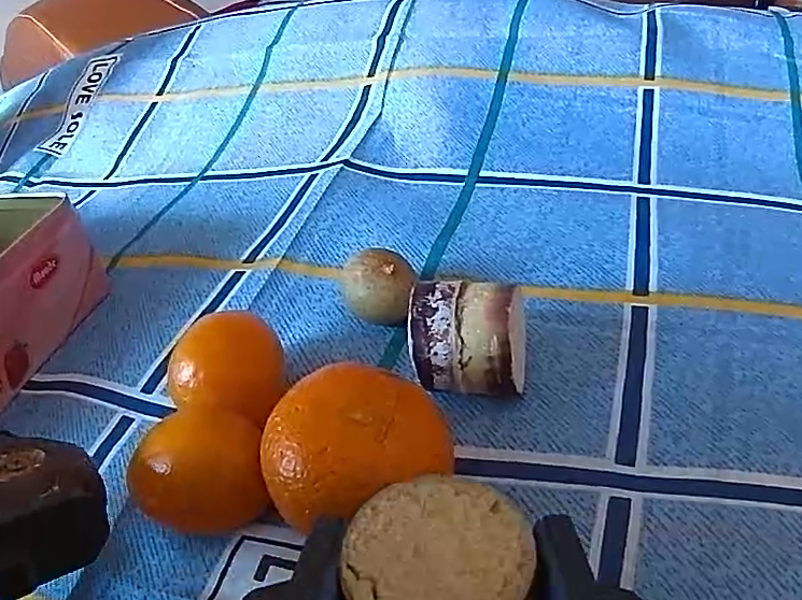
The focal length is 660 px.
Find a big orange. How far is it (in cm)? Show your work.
Location: (353, 429)
Edges: (263, 474), (432, 400)
Size in the image = √((432 - 263)² + (474 - 400)²) = 184 px
True size ≈ 4.4 cm
Distance = focal length · true size / size in the image = 660 · 4.4 / 184 = 15.8 cm
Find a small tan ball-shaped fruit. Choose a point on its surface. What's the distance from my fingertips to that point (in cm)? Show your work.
Where the fingertips would meet: pixel (441, 543), depth ≈ 12.9 cm
Small tan ball-shaped fruit: pixel (377, 279), depth ≈ 21.5 cm
Forward = object depth - fingertip depth = 21.5 - 12.9 = 8.6 cm
Right of the fingertips ≈ -2.0 cm
Down from the fingertips ≈ -6.4 cm
Total distance = √(forward² + right² + down²) = √(8.6² + (-2.0)² + (-6.4)²) = 10.9 cm
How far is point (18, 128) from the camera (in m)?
0.42
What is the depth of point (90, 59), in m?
0.43
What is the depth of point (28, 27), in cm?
104.2
